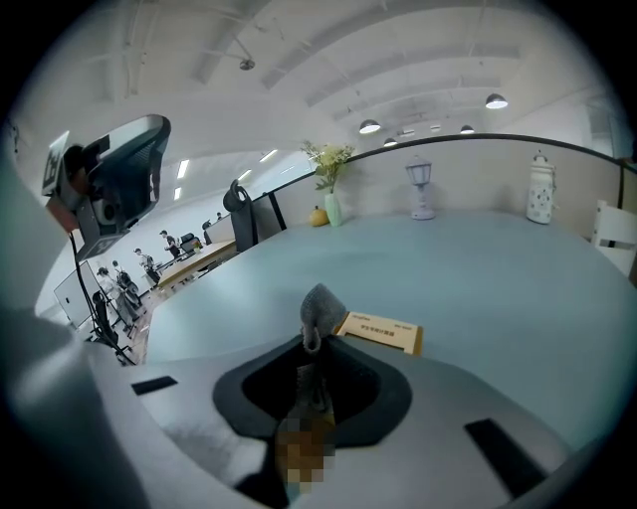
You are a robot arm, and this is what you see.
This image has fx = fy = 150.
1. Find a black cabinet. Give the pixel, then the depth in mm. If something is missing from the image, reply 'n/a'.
n/a
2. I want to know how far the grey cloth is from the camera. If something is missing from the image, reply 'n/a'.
103 mm
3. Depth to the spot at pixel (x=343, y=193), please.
632 mm
